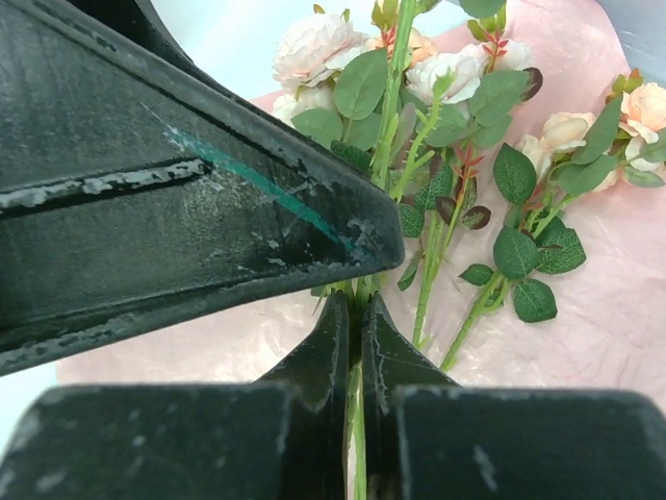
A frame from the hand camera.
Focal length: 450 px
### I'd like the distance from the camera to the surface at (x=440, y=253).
0.335 metres

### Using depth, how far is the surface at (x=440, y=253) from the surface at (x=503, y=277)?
0.050 metres

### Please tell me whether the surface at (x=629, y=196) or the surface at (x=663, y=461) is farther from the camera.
the surface at (x=629, y=196)

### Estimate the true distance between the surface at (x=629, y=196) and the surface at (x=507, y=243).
0.128 metres

